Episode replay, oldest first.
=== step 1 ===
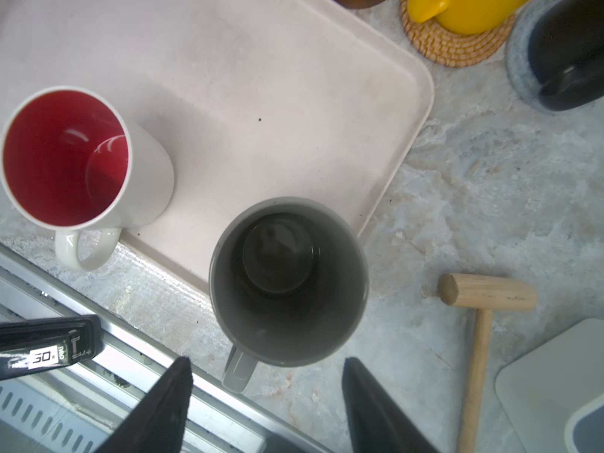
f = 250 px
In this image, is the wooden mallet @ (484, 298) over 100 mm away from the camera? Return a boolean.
true
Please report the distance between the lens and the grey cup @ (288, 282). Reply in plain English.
The picture puts the grey cup @ (288, 282) at a depth of 238 mm.
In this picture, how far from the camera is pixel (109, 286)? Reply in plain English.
The picture puts pixel (109, 286) at a depth of 220 mm.
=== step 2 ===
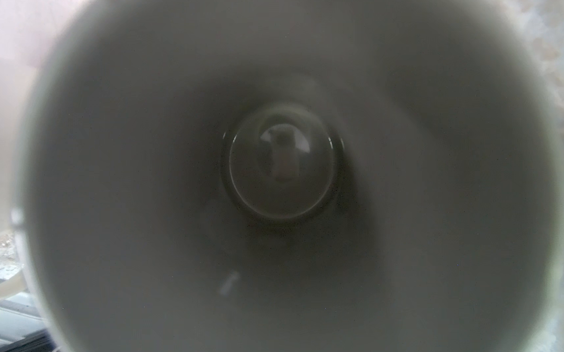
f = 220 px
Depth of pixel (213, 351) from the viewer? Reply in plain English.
In camera coordinates, pixel (213, 351) has a depth of 62 mm.
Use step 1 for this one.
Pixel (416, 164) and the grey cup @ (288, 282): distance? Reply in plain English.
Going straight from pixel (416, 164) to the grey cup @ (288, 282) covers 162 mm.
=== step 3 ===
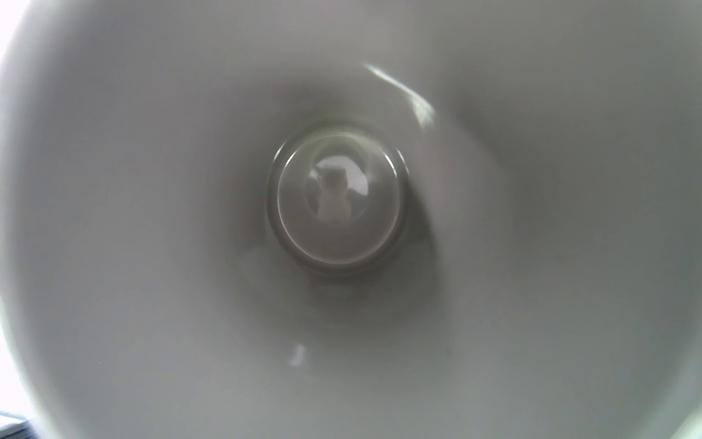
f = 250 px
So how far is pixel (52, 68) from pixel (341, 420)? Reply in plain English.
The real-world distance between pixel (52, 68) and pixel (341, 420) is approximately 109 mm.
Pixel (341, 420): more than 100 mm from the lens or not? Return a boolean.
false
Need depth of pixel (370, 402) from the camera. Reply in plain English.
Seen from the camera, pixel (370, 402) lies at a depth of 74 mm.
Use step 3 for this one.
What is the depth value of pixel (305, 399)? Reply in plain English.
As far as I can tell, pixel (305, 399) is 77 mm from the camera.
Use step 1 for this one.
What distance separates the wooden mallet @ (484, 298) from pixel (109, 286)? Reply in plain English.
The wooden mallet @ (484, 298) and pixel (109, 286) are 339 mm apart.
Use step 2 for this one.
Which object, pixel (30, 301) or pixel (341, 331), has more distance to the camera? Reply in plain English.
Of pixel (30, 301) and pixel (341, 331), the one farther from the camera is pixel (30, 301).
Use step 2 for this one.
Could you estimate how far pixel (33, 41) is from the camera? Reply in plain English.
Pixel (33, 41) has a depth from the camera of 134 mm.
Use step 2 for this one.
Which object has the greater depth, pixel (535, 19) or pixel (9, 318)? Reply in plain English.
Measured from the camera, the farther of pixel (535, 19) and pixel (9, 318) is pixel (9, 318).
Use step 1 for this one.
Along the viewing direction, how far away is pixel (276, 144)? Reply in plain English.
The distance between the lens and pixel (276, 144) is 237 mm.
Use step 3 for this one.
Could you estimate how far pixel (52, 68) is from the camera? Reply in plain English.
Pixel (52, 68) sits 61 mm from the camera.
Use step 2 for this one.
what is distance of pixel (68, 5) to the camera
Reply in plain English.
The depth of pixel (68, 5) is 130 mm.
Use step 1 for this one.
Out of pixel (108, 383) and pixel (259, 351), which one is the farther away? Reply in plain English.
When pixel (108, 383) and pixel (259, 351) are compared by camera distance, the farther is pixel (108, 383).
